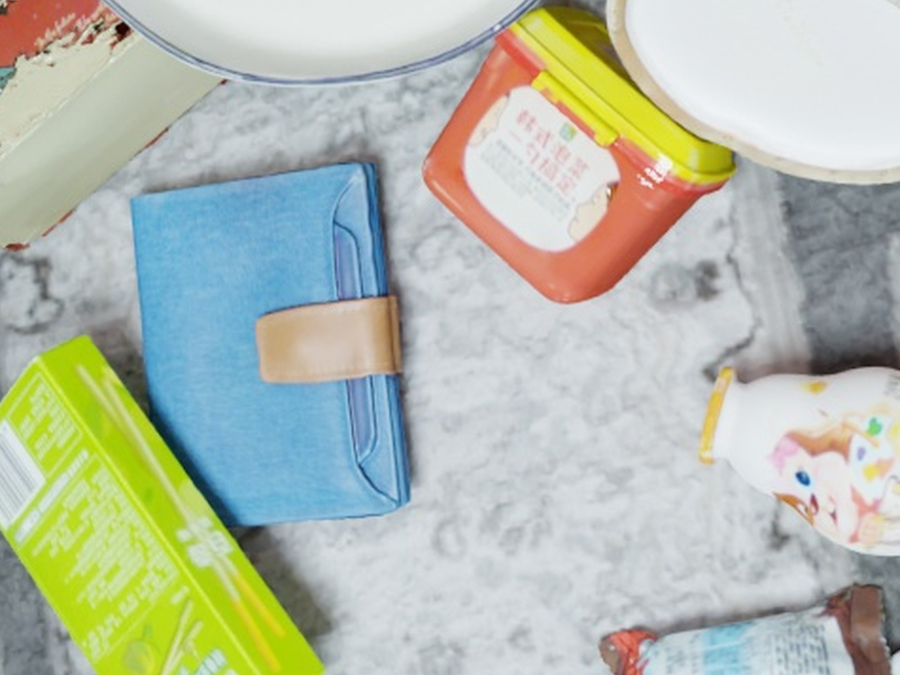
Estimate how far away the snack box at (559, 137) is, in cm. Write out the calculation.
Opposite edges: (486, 56), (664, 236)
True span ≈ 9.0 cm
Span in the image = sqrt((664 - 486)^2 + (236 - 56)^2) = 253 px
Focal length ≈ 1730 px
Distance = focal length * true span / span in the image = 1730 * 9.0 / 253 = 61.5 cm
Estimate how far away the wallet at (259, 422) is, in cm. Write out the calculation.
Opposite edges: (250, 178), (287, 522)
True span ≈ 13.1 cm
Span in the image = sqrt((287 - 250)^2 + (522 - 178)^2) = 346 px
Distance = focal length * true span / span in the image = 1730 * 13.1 / 346 = 65.5 cm
